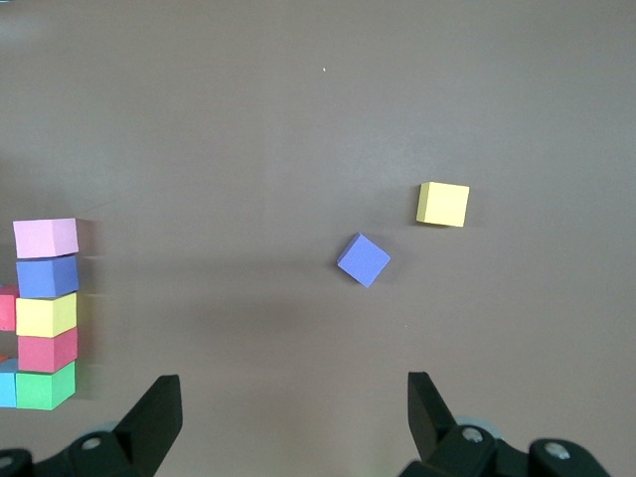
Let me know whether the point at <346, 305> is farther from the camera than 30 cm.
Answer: yes
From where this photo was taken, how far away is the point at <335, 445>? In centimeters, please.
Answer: 69 cm, roughly.
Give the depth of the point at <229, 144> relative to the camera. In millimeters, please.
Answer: 643 mm, roughly.
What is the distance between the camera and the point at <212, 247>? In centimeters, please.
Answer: Looks like 66 cm.
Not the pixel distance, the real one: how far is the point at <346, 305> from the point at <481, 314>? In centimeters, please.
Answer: About 23 cm.
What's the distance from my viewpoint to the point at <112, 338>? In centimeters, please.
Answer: It's roughly 69 cm from the lens.
